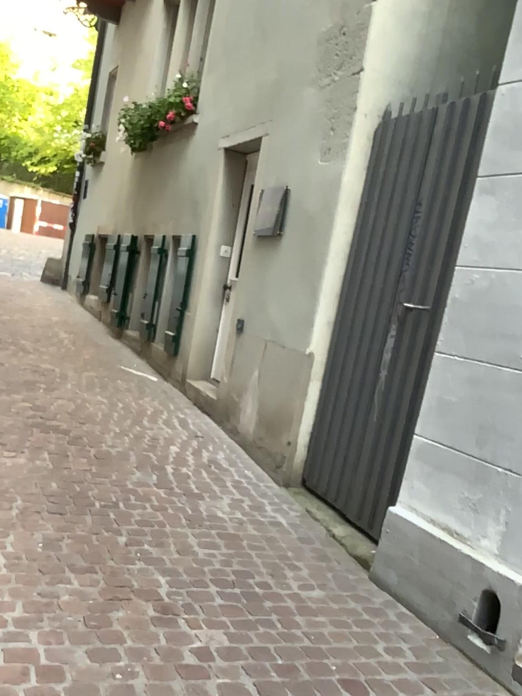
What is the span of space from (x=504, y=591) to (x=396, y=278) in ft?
5.76

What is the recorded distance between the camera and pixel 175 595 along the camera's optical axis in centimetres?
305

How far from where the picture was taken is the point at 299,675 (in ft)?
8.62

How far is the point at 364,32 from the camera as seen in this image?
4720 millimetres

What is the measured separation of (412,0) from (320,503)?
271 cm

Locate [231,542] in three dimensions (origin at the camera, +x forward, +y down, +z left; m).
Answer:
(3.73, 0.85, 0.13)

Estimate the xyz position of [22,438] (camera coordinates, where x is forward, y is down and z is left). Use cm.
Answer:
(460, 49, 129)

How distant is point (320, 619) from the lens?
309 centimetres

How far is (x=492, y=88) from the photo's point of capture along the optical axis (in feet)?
11.8

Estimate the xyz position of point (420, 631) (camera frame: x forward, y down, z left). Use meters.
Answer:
(3.13, 1.05, -0.59)

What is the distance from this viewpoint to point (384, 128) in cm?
453

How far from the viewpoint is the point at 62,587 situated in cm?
293

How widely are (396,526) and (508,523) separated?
24.8 inches

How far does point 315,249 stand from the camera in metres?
4.85

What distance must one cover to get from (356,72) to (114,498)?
261 centimetres

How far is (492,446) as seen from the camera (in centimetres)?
314

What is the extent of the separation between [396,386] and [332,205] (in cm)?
122
